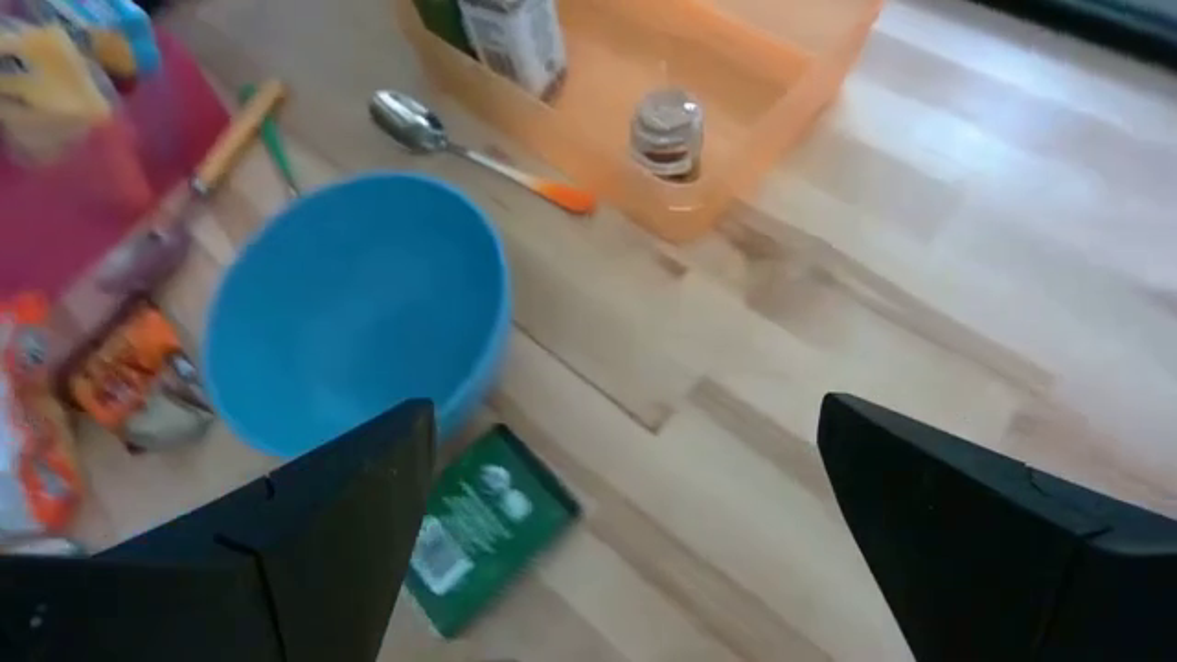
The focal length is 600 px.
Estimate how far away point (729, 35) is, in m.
0.410
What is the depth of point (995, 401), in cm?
28.9
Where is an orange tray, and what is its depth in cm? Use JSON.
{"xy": [762, 54], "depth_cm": 39.9}
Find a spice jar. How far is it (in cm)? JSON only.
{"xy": [668, 118], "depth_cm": 31.3}
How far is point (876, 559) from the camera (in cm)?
9.7
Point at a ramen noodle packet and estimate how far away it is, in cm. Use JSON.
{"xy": [39, 460], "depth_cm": 31.4}
